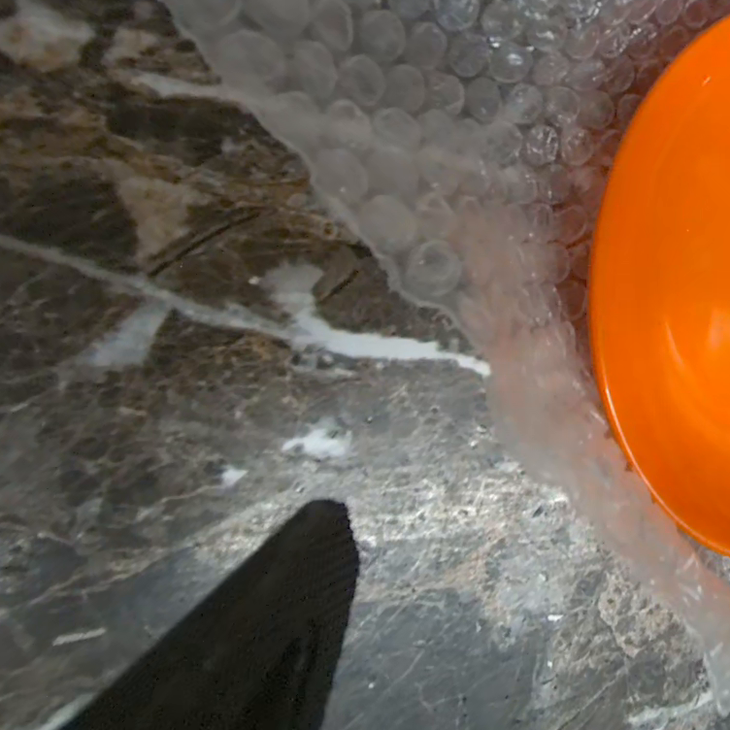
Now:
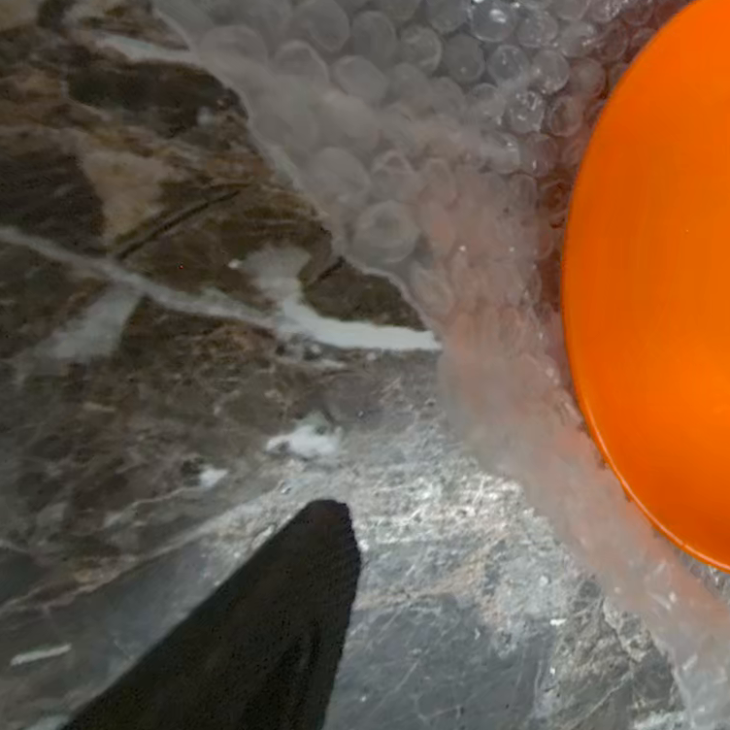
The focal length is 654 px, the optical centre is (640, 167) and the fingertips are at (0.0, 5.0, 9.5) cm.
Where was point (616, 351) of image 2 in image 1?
[637, 363]
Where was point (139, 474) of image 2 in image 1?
[167, 472]
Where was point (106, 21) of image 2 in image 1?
[140, 61]
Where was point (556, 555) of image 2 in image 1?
[552, 554]
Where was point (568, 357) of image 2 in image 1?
[594, 370]
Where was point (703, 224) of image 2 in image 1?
[710, 245]
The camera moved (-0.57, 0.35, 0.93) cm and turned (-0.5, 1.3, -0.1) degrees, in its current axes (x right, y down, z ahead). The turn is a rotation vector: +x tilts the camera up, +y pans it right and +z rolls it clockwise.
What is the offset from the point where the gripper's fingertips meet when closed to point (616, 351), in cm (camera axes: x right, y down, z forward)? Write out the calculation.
In image 1: (637, 363)
Lens distortion: small
With the camera's turn undone = (637, 363) rotated by (0.5, -1.3, 0.1) degrees = (622, 357)
Disparity in x = 622 − 616 = 6 px, too small to triangulate
Depth by eye ≈ 15.6 cm
Right of the camera ≈ -0.6 cm
Down from the camera ≈ 4.1 cm
Offset = (right, down, depth) − fingertips = (-0.6, 4.1, 15.6) − (0.0, 5.0, 9.5) = (-0.6, -0.9, 6.1) cm
Would the fingertips close on that exact spot? no
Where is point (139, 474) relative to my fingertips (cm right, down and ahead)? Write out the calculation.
In image 1: (167, 472)
Lens distortion: small
With the camera's turn undone = (167, 472) rotated by (0.5, -1.3, 0.1) degrees = (145, 469)
Disparity in x = 145 − 139 = 6 px, too small to triangulate
Depth by eye ≈ 11.8 cm
Right of the camera ≈ -9.1 cm
Down from the camera ≈ 5.2 cm
Offset = (right, down, depth) − fingertips = (-9.1, 5.2, 11.8) − (0.0, 5.0, 9.5) = (-9.1, 0.2, 2.3) cm
Would the fingertips close on that exact spot? no
